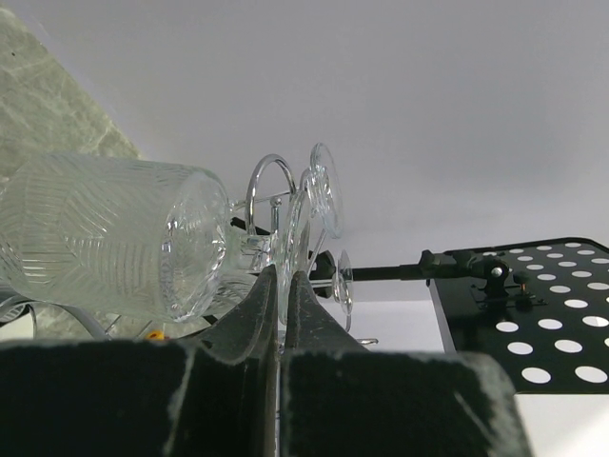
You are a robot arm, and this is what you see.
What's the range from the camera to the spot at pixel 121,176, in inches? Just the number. 5.6
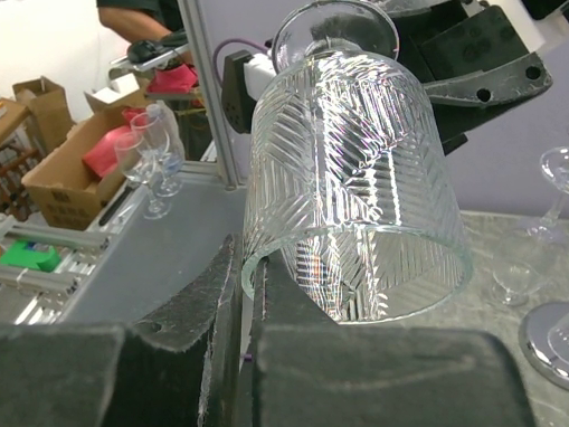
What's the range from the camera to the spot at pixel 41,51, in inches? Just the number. 96.7
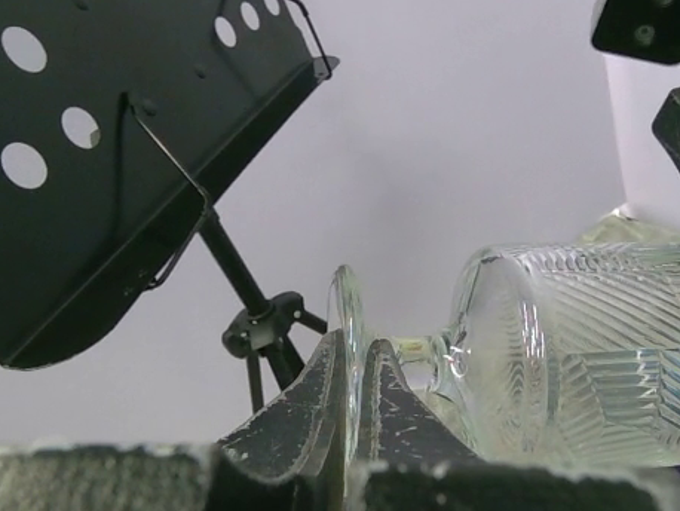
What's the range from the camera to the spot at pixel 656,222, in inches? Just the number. 33.3
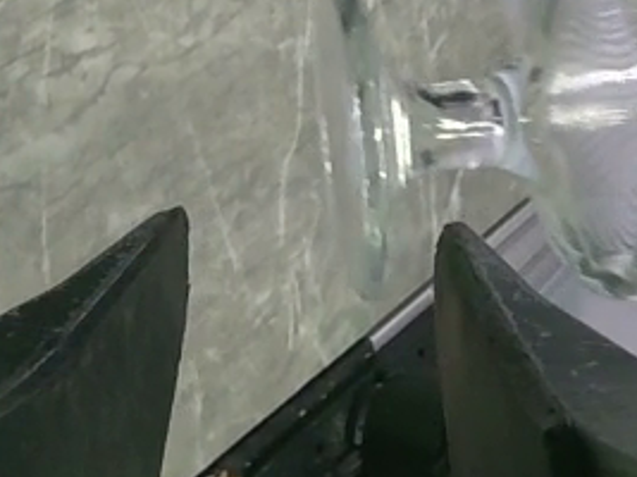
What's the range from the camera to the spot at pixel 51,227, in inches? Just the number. 15.0
